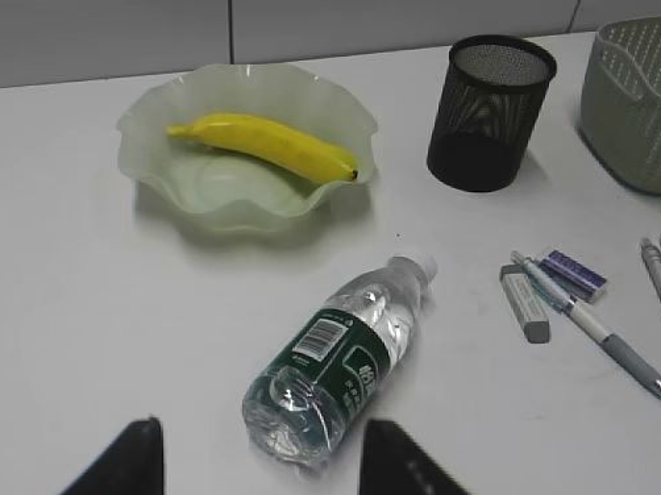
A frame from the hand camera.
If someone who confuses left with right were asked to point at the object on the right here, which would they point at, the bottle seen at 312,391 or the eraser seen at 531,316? the bottle
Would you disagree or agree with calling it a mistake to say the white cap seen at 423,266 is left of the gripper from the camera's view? agree
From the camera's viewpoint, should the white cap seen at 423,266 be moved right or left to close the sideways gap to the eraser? right
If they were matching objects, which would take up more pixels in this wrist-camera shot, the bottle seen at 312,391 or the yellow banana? the bottle
